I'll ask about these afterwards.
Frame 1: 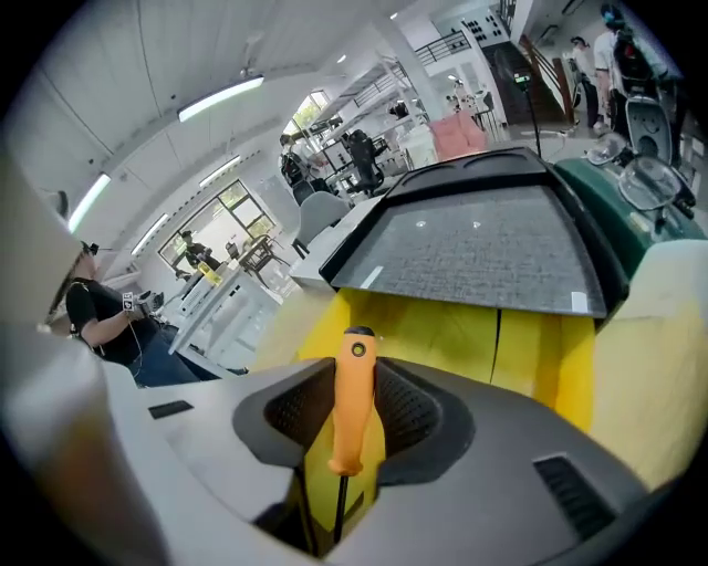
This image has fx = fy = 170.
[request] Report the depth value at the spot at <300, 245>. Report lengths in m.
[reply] 1.13
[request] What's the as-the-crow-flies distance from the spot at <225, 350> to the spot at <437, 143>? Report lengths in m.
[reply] 2.84
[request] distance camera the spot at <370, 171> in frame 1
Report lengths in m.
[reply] 2.14
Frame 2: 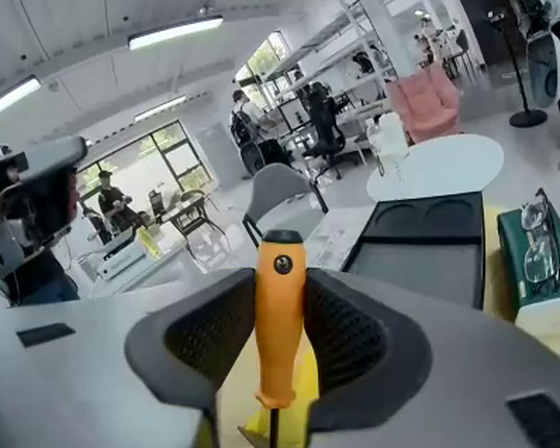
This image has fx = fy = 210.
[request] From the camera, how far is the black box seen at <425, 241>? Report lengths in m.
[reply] 0.29
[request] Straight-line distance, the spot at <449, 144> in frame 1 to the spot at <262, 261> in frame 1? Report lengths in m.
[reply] 3.34
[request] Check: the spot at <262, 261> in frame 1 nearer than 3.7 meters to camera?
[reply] Yep
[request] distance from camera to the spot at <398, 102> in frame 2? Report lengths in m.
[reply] 1.86
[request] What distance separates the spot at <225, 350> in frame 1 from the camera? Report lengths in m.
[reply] 0.81
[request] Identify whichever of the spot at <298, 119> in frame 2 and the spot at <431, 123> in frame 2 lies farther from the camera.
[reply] spot at <298, 119> in frame 2
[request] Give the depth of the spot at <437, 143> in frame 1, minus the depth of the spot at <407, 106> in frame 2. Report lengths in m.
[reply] -0.26
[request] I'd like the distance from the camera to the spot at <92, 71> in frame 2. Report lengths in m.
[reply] 1.82
